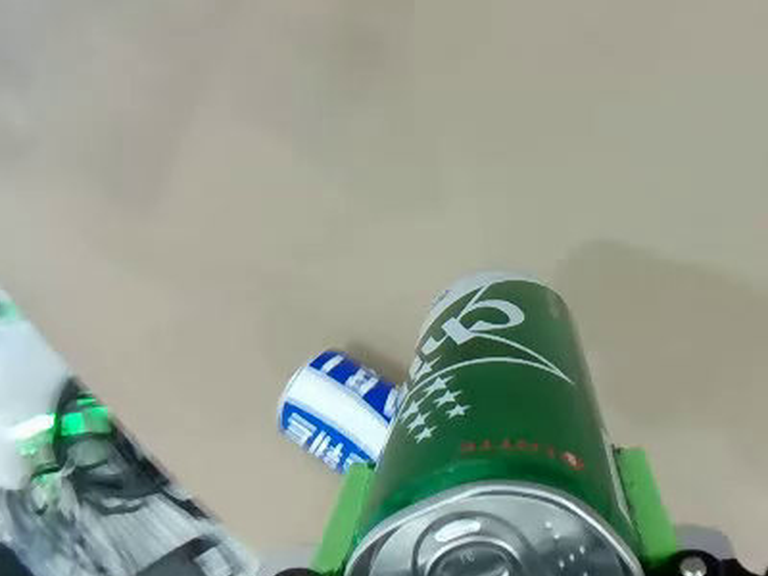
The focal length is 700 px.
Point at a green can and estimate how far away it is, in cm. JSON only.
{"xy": [494, 442], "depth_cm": 10.1}
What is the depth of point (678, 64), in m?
0.271
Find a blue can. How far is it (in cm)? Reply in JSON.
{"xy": [335, 409], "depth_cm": 32.0}
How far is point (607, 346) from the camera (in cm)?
31.8
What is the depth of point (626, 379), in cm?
31.6
